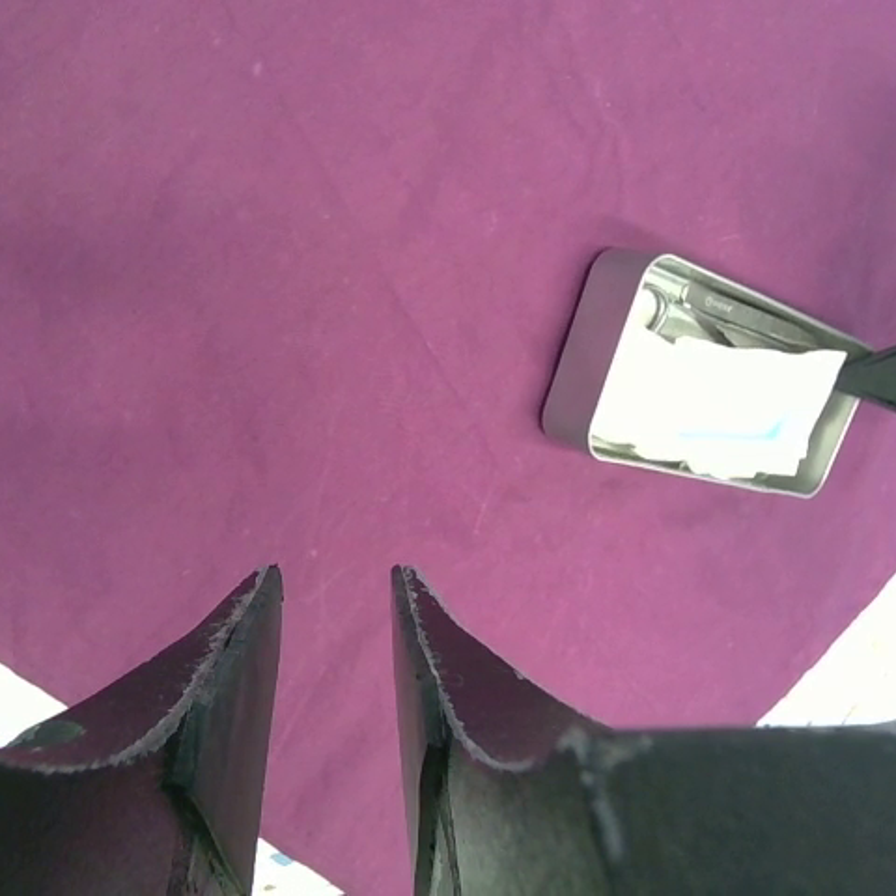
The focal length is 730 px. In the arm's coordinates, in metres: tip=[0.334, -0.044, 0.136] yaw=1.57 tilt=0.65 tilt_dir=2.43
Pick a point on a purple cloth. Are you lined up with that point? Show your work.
Purple cloth: pixel (165, 297)
Where the gripper would land if lowered vertically: (191, 409)
Gap right in the image ≈ -0.006 m
Gap up in the image ≈ 0.039 m
Image right, in the arm's axes = (cos(yaw), sin(yaw)) = (cos(1.57), sin(1.57)) = (0.001, 1.000)
Image up, in the arm's axes = (-sin(yaw), cos(yaw)) = (-1.000, 0.001)
Move = gap right * image right + gap up * image up = -0.006 * (0.001, 1.000) + 0.039 * (-1.000, 0.001) = (-0.039, -0.006) m
Goal = tip + move = (0.334, -0.044) + (-0.039, -0.006) = (0.295, -0.050) m
Length of the move = sqrt((-0.039)^2 + (-0.006)^2) = 0.039 m
Lined up (within 0.02 m)? 0.039 >= 0.02, so no
